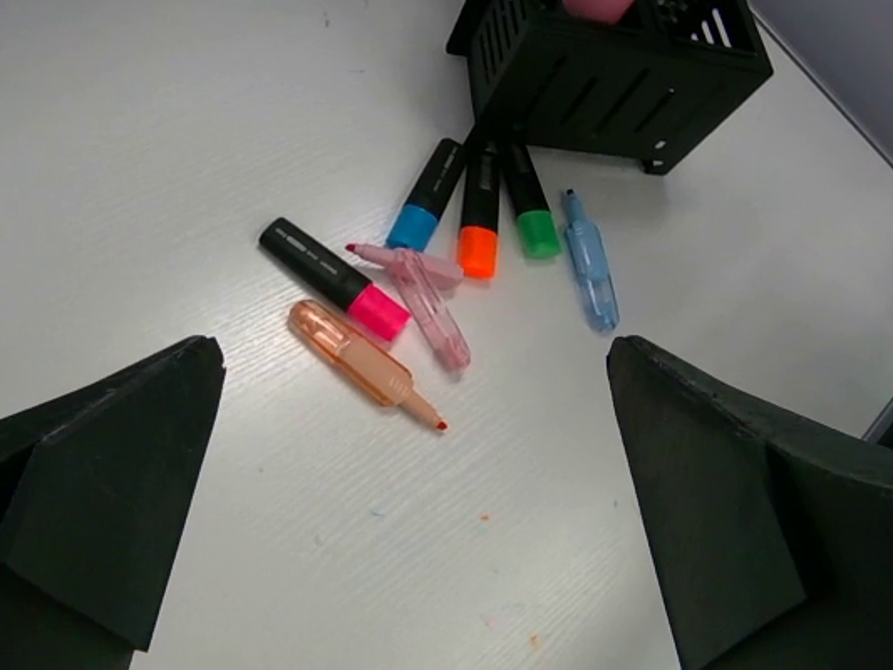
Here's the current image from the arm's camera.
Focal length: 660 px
Any idea how wide the orange marker located at <342, 347> is? Measure in mm. Answer in JSON.
Answer: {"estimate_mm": 25}
Give me the longest visible dimension of the orange marker located at <342, 347>. Measure in mm. Answer in JSON.
Answer: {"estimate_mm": 118}
I'd like to know which is nearer the camera: the blue-capped marker located at <580, 233> or the pink pen located at <412, 283>. Answer in JSON.
Answer: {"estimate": "pink pen"}
